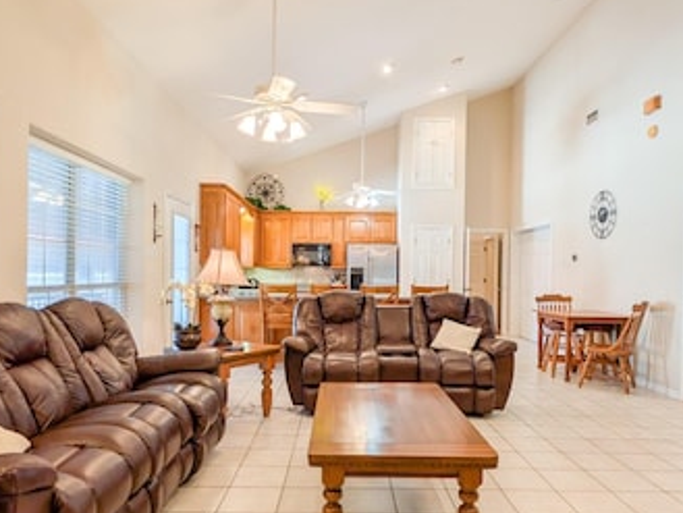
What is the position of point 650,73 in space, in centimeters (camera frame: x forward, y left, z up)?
(533, -315, 185)

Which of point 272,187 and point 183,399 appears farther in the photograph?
point 272,187

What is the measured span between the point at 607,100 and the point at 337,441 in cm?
576

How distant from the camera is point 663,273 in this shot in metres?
5.04

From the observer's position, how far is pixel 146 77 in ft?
15.3

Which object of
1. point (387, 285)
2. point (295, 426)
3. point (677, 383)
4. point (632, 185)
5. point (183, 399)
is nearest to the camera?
point (183, 399)

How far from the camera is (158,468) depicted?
2141mm

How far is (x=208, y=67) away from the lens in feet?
16.0

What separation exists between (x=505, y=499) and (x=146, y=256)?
3.62 m

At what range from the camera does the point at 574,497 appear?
2.65m

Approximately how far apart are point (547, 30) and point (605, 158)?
205 cm

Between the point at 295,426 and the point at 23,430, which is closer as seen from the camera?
the point at 23,430

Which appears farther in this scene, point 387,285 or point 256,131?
point 387,285

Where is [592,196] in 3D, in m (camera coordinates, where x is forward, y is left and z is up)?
(6.46, -3.14, 0.74)

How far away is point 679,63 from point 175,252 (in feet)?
17.5

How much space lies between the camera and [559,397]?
479cm

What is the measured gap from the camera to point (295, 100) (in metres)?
3.83

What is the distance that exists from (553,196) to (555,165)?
448mm

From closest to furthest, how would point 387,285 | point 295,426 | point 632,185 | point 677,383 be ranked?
point 295,426 → point 677,383 → point 632,185 → point 387,285

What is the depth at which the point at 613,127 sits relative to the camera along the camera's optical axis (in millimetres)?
6035

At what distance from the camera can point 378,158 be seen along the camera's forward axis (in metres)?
9.61

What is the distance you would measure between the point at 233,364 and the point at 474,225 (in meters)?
6.63

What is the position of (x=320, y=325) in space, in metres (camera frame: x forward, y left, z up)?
(4.58, 0.19, -0.63)
